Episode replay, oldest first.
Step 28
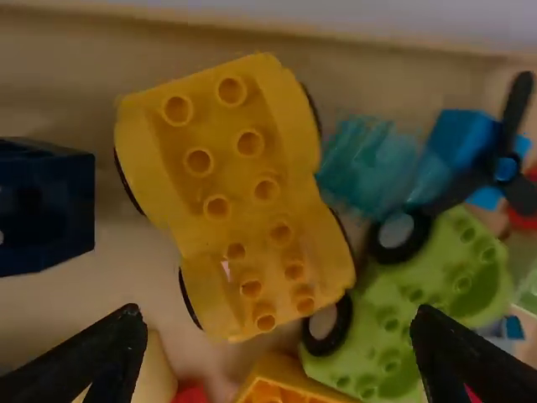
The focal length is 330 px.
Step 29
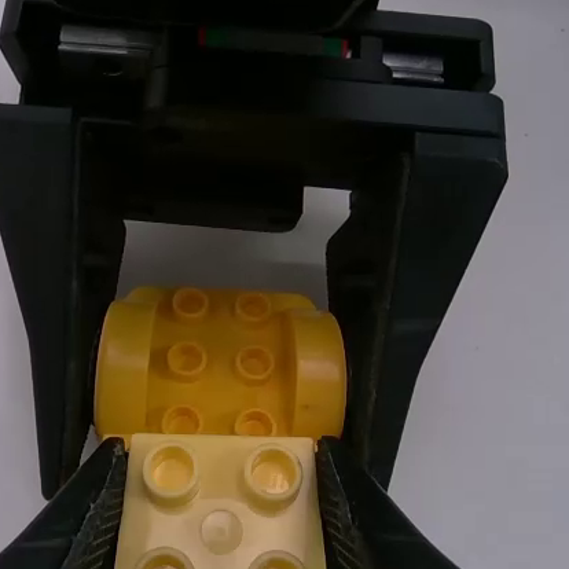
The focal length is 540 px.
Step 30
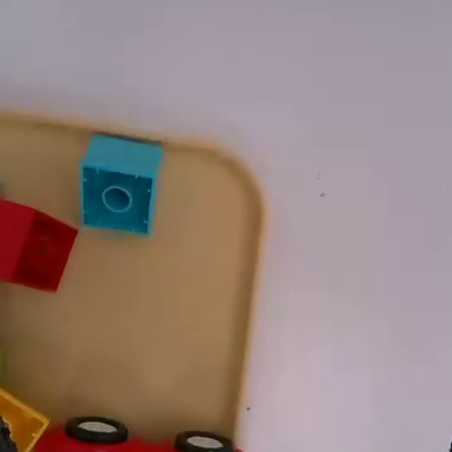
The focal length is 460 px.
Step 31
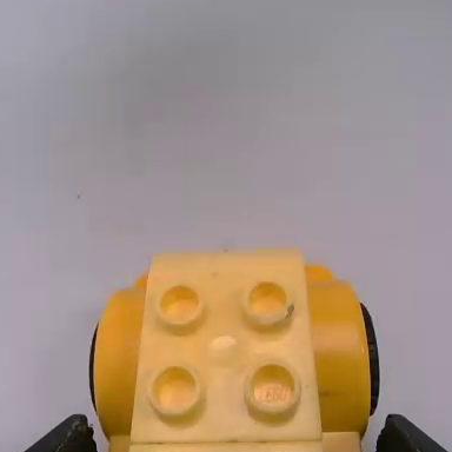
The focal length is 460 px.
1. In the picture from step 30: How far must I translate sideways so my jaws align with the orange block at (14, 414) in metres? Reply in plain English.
To be in line with the orange block at (14, 414), the fingertips should slide 0.093 m left.
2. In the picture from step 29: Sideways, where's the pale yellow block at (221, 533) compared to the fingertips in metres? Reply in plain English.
To line the gripper up with the pale yellow block at (221, 533), it needs to move 0.001 m right.
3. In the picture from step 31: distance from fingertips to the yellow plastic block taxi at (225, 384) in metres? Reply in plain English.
The distance from the fingertips to the yellow plastic block taxi at (225, 384) is 0.025 m.
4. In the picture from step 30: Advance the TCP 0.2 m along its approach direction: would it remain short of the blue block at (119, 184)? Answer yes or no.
no
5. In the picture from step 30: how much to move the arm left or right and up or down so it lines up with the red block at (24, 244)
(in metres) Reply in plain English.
Aiming the tool tip at the red block at (24, 244) without moving forward requires 0.087 m left and 0.000 m up.
